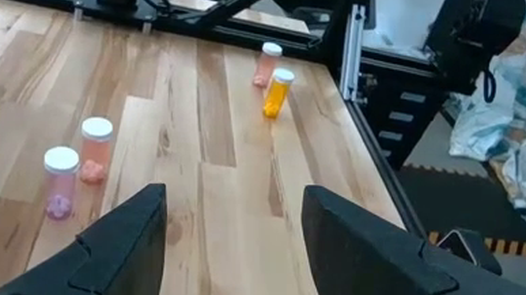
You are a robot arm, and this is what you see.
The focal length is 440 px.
what sideways move puts the gripper in line with the pink medicine bottle at pixel (61,158)?
(A) right: 0.121 m
(B) left: 0.121 m
=> B
How far must you still advance to be level with the pink medicine bottle at pixel (61,158)?
(A) 0.444 m
(B) 0.218 m
(C) 0.902 m
=> B
